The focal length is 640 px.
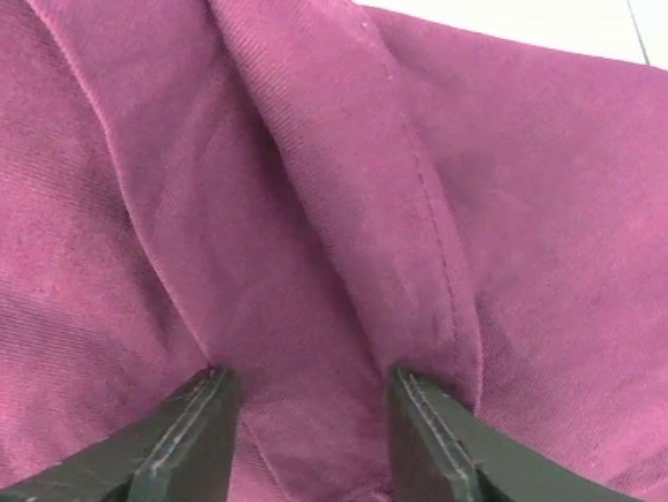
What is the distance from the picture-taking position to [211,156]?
14.3 cm

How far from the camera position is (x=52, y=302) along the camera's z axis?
14.2cm

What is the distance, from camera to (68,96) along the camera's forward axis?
0.13m

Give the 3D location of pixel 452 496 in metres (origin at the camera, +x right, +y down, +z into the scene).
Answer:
(0.016, 0.033, 0.084)

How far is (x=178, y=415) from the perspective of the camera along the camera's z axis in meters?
0.11

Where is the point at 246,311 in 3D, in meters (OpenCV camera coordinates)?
(-0.020, 0.014, 0.147)

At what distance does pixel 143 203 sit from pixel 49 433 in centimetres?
5.8

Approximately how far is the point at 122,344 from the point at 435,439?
0.265ft

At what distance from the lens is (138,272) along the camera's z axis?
0.478 feet

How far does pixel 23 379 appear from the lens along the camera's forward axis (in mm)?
140

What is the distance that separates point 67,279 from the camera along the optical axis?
0.468ft

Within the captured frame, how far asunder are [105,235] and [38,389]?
3.8 centimetres

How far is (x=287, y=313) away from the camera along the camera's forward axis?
15.1cm

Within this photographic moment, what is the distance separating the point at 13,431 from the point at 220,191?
0.07 m

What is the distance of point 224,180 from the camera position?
0.14 m

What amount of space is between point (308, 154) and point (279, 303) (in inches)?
1.39

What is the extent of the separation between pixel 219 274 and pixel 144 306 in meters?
0.02

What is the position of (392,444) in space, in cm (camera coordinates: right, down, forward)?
(1.3, 4.4, 14.2)
